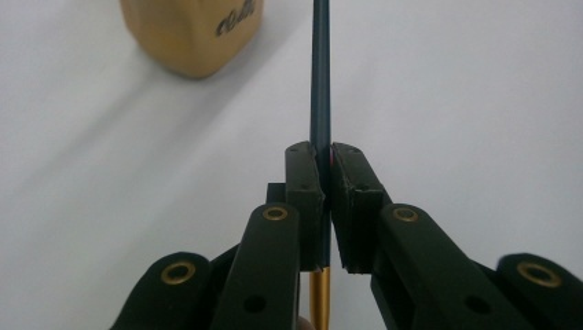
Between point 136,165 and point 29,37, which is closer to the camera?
point 136,165

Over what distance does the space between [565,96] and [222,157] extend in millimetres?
225

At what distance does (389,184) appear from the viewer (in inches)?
6.58

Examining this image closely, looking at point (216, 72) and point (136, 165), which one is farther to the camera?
point (216, 72)

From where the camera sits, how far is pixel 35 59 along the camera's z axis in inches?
7.15

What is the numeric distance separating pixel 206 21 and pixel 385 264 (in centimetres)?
13.7

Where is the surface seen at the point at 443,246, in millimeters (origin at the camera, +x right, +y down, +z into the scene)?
(32, 17, 62)

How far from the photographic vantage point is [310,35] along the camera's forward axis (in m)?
0.200

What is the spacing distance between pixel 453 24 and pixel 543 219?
14.1 cm

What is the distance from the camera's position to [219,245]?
151mm

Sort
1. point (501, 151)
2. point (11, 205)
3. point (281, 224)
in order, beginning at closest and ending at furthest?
point (281, 224) < point (11, 205) < point (501, 151)

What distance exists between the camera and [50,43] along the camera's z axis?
0.186 meters

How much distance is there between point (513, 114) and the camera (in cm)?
18.8

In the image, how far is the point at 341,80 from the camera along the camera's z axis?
189mm

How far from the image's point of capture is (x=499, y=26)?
0.212 m

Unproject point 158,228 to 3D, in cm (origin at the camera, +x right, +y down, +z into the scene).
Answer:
(-6.8, 3.3, 15.2)

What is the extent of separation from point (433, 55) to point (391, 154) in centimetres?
8.2
